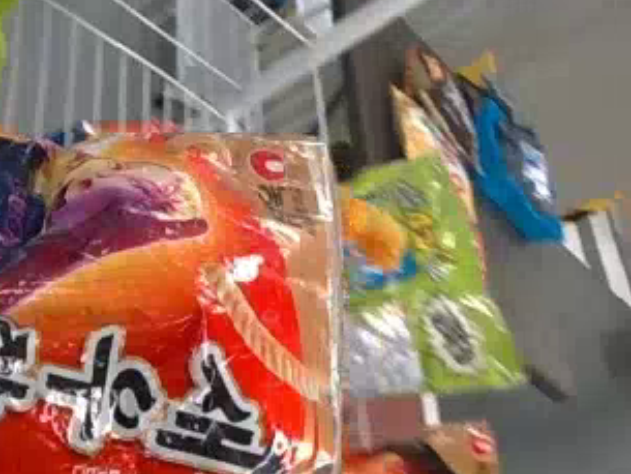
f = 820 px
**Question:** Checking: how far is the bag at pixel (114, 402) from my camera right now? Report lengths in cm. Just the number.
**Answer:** 18.5

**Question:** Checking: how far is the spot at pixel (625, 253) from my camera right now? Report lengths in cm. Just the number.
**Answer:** 602.2

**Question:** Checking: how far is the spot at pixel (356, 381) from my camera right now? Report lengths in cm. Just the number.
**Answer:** 50.3

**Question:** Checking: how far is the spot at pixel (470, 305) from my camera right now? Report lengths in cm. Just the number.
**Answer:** 52.0

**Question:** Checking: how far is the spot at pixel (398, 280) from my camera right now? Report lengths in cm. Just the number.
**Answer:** 51.7

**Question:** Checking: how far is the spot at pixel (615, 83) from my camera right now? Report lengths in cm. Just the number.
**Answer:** 214.8

